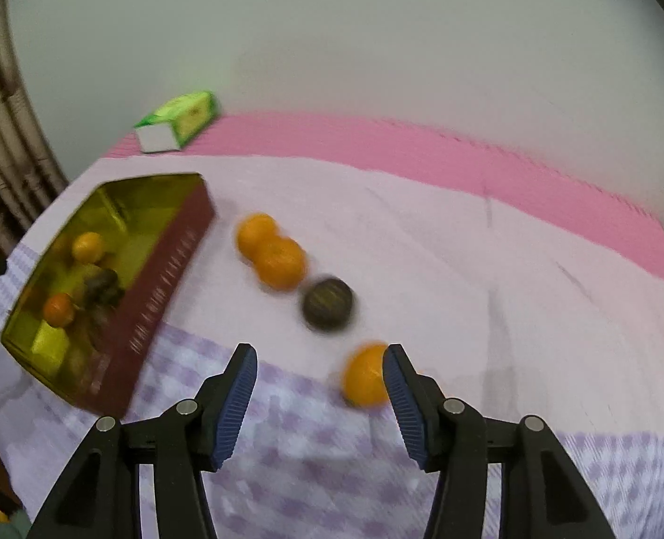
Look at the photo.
> Distance of the orange at pixel 364,374 from the lens? I need it in millimetres.
150
> From the orange at pixel 364,374, how far is the point at 294,479? I need it in millimetres.
77
> Tell me the distance between the camera and the point at 294,479. I need it in millimetres.
136
> depth check: the point at 422,489 beyond the point at 497,368? Write 1 for yes and 0 for no.
0
> How far is the point at 496,490 from me, looking through this camera? I need it in millimetres.
119
